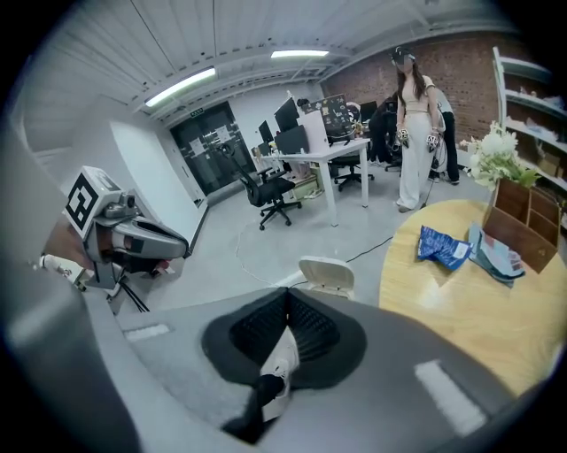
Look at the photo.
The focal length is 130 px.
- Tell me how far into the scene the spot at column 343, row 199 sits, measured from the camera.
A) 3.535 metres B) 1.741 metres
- B)
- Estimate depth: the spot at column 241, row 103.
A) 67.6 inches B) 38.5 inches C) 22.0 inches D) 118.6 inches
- D)
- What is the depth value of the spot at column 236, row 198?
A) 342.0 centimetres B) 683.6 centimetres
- A)
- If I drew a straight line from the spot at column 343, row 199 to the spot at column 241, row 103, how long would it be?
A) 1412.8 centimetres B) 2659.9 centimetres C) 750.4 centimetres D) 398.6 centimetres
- D)
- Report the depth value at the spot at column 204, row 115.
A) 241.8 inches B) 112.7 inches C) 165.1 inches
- B)
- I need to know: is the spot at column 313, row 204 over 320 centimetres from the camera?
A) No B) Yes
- A)
